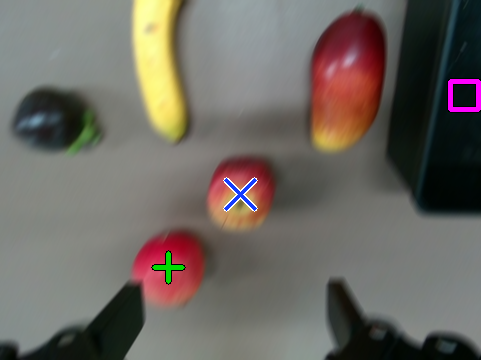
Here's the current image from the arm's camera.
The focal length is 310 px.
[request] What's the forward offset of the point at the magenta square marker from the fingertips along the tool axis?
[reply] 15.2 cm
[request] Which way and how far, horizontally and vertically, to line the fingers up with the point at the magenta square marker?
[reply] 21.5 cm right, 12.4 cm up
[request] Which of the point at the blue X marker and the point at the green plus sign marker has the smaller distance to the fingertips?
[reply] the point at the blue X marker
